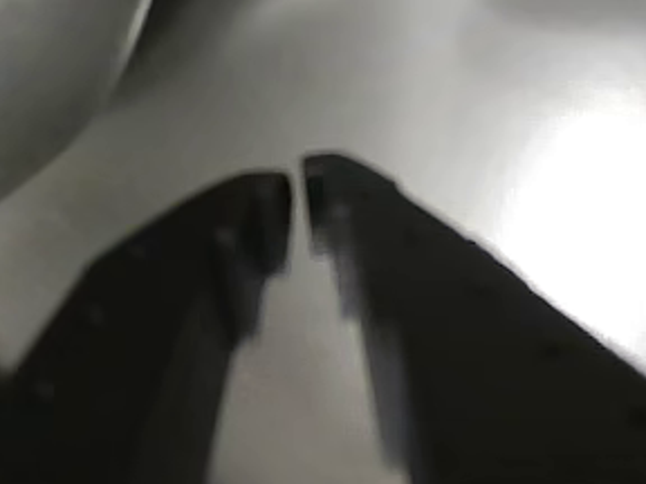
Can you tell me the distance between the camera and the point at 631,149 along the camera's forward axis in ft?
0.44

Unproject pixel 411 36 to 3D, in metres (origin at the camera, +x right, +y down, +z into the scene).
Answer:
(0.014, -0.032, 0.147)

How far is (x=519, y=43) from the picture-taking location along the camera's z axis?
13.6 cm

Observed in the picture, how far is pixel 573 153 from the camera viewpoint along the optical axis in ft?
0.46

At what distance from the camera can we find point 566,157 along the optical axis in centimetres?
14.2

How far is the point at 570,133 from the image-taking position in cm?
13.9

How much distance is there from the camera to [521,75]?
0.456ft

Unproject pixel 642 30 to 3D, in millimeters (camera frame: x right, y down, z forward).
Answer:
(43, -29, 122)

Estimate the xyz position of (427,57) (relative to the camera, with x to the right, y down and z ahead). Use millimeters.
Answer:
(16, -29, 148)

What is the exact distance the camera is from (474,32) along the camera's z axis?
14.0 cm

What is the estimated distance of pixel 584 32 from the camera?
128 millimetres

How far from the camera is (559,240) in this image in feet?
0.50
